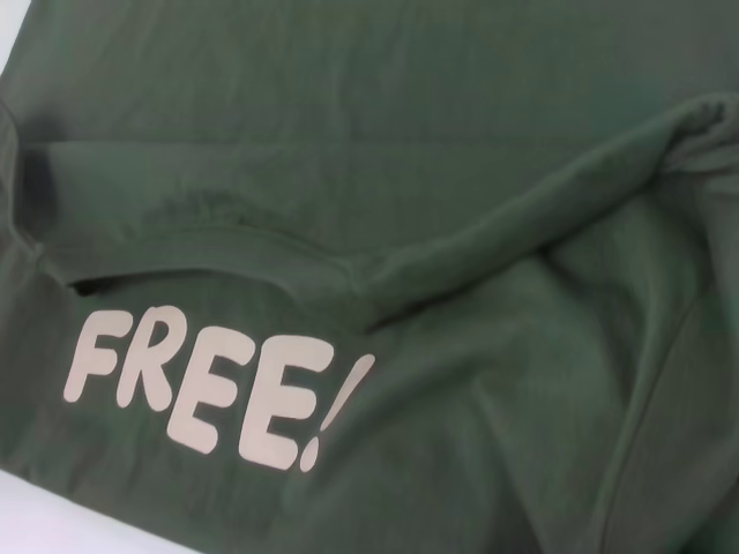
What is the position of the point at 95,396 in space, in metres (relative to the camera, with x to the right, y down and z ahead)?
(-0.138, 0.058, 0.348)

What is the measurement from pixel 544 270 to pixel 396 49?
138 millimetres

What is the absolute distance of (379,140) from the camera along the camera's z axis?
31.6 cm

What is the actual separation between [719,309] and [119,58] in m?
0.373

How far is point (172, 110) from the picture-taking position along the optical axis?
39.5 cm

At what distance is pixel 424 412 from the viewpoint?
0.853ft

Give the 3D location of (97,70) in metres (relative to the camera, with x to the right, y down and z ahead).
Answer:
(-0.175, -0.131, 0.445)

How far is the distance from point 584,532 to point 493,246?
0.346 ft

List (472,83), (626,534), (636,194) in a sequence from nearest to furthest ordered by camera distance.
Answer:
(626,534) < (636,194) < (472,83)

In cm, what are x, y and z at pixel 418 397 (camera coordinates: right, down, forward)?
(1.6, 4.5, 26.4)

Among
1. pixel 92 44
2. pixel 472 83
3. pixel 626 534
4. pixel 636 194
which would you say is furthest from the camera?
pixel 92 44

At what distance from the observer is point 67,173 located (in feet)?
1.376

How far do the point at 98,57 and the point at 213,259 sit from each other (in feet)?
0.642

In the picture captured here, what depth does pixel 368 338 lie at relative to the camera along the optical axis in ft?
0.932

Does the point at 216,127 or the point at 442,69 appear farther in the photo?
the point at 216,127

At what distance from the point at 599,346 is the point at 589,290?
0.067 ft

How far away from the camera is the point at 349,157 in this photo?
32.2 centimetres

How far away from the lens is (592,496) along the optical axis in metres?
0.224

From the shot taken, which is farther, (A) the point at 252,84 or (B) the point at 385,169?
(A) the point at 252,84

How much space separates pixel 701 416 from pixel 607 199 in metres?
0.082

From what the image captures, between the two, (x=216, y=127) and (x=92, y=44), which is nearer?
(x=216, y=127)

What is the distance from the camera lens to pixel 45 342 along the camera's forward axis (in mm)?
378

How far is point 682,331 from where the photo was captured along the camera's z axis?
0.226 metres
